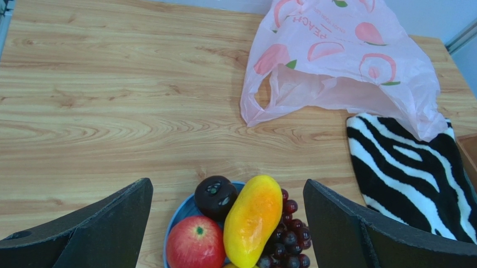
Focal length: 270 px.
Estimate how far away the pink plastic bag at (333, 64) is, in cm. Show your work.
Real size ≈ 35.1 cm
Endpoints: (248, 57), (435, 73)
Size in the image = sqrt((435 - 248)^2 + (73 - 57)^2) = 188 px
Depth = focal length * real size / size in the image = 270 * 35.1 / 188 = 50.4 cm
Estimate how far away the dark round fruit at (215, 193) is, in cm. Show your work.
Real size ≈ 5.7 cm
Endpoints: (204, 214), (225, 177)
Size in the image = sqrt((225 - 204)^2 + (214 - 177)^2) = 43 px
Depth = focal length * real size / size in the image = 270 * 5.7 / 43 = 35.8 cm
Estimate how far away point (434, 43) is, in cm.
80.6
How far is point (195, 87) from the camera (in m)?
0.522
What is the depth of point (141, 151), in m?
0.442
